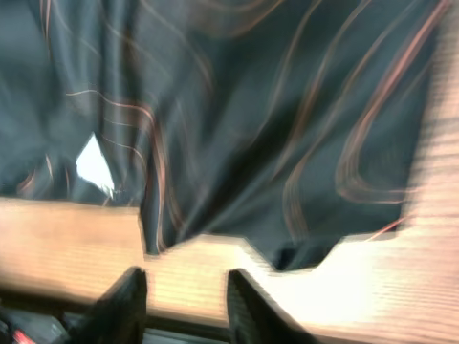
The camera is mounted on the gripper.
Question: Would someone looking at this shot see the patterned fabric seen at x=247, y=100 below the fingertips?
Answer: no

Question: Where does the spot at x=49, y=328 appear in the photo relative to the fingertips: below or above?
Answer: below

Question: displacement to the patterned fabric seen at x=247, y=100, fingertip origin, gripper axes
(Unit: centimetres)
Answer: right: 3.0 centimeters, up: 3.9 centimeters, forward: 8.0 centimeters

